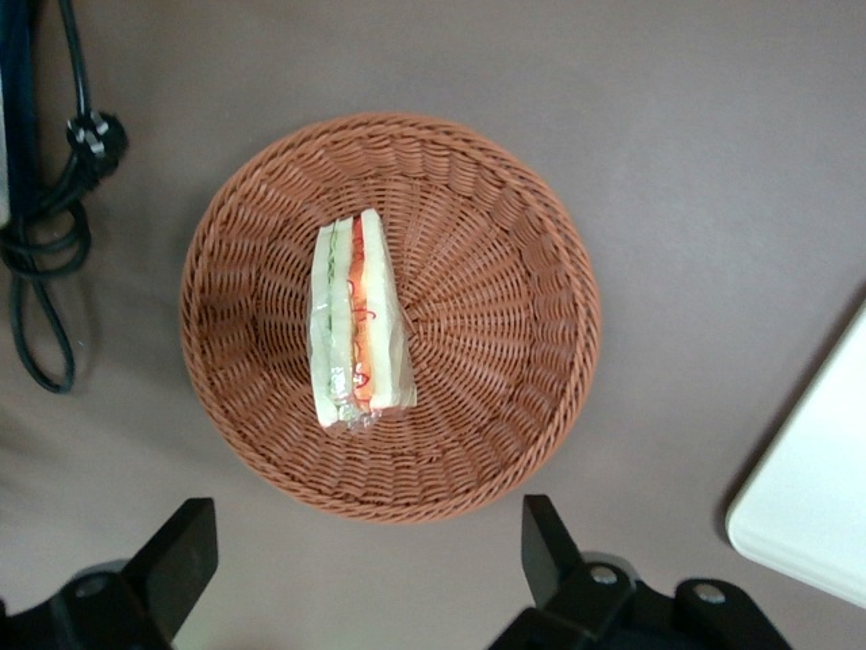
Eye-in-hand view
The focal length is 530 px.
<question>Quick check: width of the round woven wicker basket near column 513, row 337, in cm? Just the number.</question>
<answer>28.8</answer>
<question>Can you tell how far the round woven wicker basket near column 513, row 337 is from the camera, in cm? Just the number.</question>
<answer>40.3</answer>
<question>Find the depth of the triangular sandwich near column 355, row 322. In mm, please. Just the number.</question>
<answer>322</answer>
